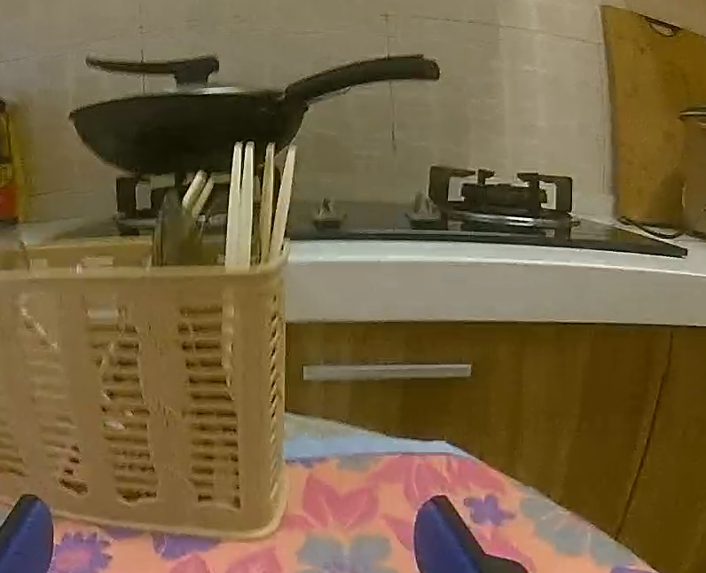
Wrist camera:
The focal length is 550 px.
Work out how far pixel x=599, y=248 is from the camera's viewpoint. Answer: 545mm
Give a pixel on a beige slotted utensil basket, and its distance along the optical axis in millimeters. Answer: x=117, y=377, 232mm
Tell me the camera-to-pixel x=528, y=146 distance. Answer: 1017mm
